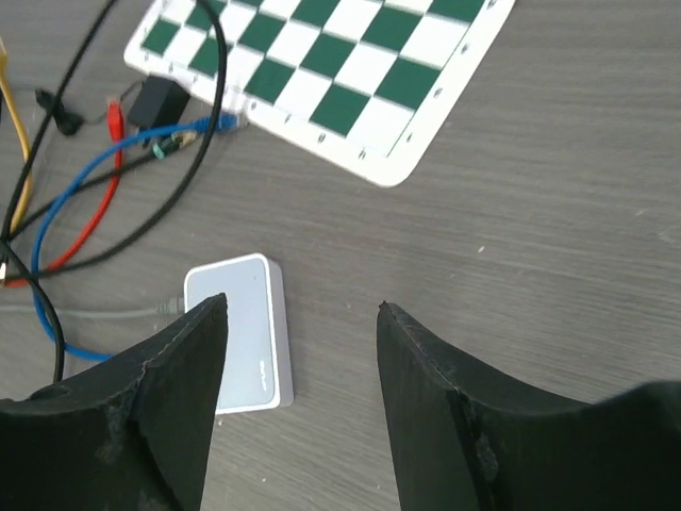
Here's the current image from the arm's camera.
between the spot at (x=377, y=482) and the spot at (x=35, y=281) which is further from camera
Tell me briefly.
The spot at (x=35, y=281), I'd say.
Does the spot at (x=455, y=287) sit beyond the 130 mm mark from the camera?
Yes.
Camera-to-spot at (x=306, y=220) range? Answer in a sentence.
I'd estimate 336 mm.
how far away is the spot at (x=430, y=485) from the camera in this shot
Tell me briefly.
Approximately 84 mm.
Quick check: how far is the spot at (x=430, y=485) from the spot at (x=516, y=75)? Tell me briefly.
Just about 299 mm.
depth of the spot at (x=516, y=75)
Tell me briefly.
Close to 315 mm.
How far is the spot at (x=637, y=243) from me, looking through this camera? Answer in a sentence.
I'd estimate 267 mm.
